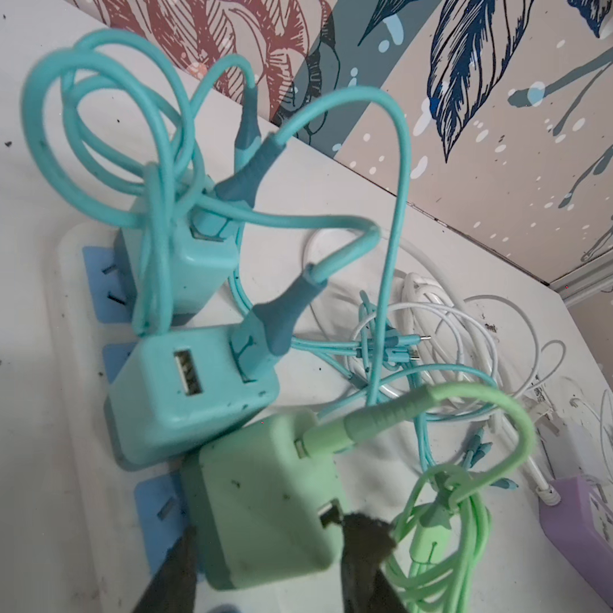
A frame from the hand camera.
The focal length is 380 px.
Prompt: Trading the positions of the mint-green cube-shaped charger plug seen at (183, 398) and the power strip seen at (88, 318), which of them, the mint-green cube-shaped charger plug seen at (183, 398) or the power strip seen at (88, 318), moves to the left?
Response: The mint-green cube-shaped charger plug

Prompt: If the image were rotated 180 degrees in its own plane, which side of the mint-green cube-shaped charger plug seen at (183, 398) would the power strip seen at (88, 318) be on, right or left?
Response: Right

